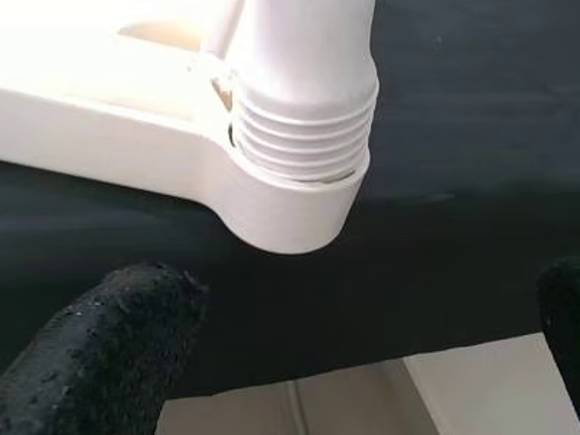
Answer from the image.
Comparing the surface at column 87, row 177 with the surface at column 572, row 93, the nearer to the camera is the surface at column 87, row 177.
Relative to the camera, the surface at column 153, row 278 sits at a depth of 90 millimeters.
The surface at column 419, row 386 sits 909 millimeters from the camera.
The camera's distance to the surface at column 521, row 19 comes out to 446 millimeters.
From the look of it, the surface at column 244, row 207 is 221 millimeters from the camera.
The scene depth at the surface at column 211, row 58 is 221 millimeters.
